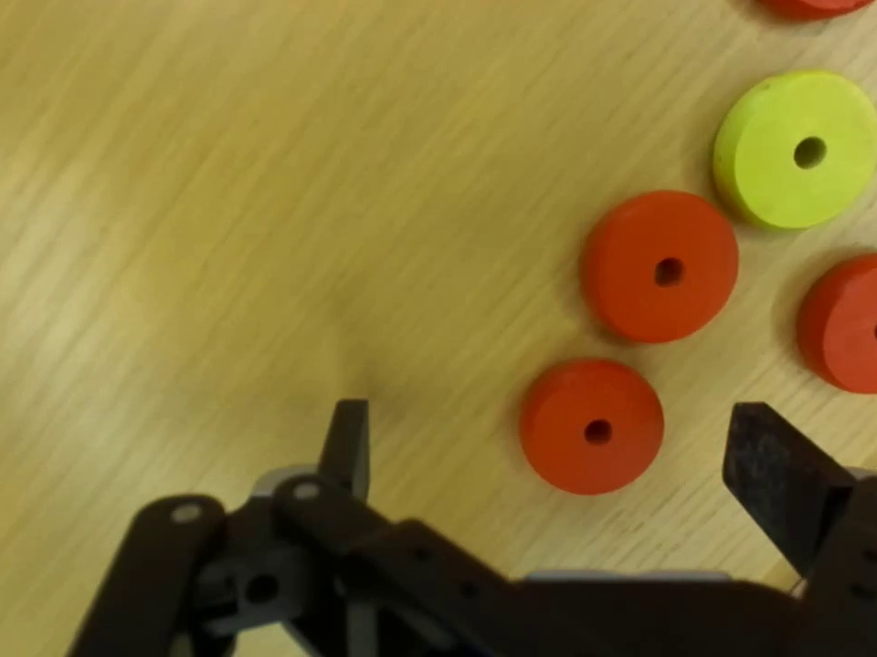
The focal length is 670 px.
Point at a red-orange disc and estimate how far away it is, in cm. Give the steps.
Pixel: (593, 416)
Edges: (520, 427), (663, 427)
Apparent size = 663 − 520 = 143 px
Real size ≈ 3.7 cm
Distance = focal length × real size / apparent size = 670 × 3.7 / 143 = 17.3 cm
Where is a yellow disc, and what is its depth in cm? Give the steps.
Pixel: (797, 149)
Edges: (797, 72), (797, 228)
Apparent size = 228 − 72 = 156 px
Real size ≈ 3.5 cm
Distance = focal length × real size / apparent size = 670 × 3.5 / 156 = 15.0 cm
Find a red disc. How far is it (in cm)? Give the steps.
Pixel: (659, 263)
Edges: (602, 323), (716, 209)
Apparent size = √((716 − 602)² + (323 − 209)²) = 161 px
Real size ≈ 3.7 cm
Distance = focal length × real size / apparent size = 670 × 3.7 / 161 = 15.4 cm
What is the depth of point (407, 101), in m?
0.150
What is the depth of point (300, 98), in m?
0.148
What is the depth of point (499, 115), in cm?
15.3
